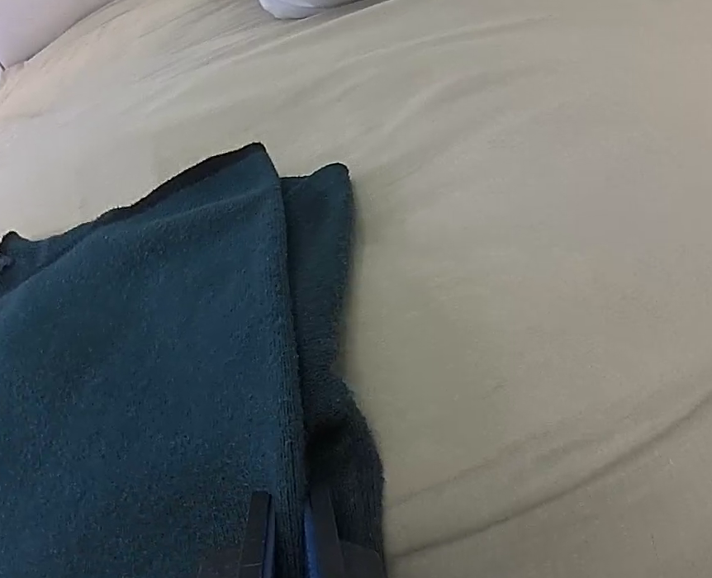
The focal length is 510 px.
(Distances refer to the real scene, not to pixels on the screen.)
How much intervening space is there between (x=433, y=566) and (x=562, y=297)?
9.0 centimetres

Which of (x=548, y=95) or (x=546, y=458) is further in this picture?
(x=548, y=95)

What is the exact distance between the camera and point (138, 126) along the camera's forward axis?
0.366 m

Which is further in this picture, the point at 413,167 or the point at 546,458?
the point at 413,167

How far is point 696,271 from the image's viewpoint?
0.472 ft

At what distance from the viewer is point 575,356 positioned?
13.8 cm

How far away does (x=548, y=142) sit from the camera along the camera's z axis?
207 millimetres

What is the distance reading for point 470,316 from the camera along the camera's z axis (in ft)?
0.518

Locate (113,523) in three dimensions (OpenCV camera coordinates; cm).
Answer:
(-7.8, 7.4, 13.9)

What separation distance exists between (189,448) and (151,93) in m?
0.376

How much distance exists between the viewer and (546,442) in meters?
0.124

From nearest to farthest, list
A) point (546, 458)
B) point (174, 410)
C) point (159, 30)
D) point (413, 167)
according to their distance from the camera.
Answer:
point (546, 458), point (174, 410), point (413, 167), point (159, 30)

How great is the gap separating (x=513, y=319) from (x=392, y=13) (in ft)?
1.007

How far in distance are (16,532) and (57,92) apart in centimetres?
71.2

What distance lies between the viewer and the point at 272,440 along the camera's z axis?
13.9cm

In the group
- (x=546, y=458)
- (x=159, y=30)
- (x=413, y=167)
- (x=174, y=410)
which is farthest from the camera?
(x=159, y=30)

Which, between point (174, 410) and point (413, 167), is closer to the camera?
point (174, 410)

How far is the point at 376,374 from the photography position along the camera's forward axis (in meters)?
0.153

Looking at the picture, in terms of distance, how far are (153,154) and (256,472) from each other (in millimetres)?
253

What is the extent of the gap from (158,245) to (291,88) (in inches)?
5.96

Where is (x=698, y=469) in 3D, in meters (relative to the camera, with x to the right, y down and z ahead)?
(0.091, 0.041, 0.105)

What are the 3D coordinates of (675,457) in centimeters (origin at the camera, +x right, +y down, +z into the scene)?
(8.5, 3.9, 11.0)

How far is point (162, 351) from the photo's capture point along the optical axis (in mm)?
182
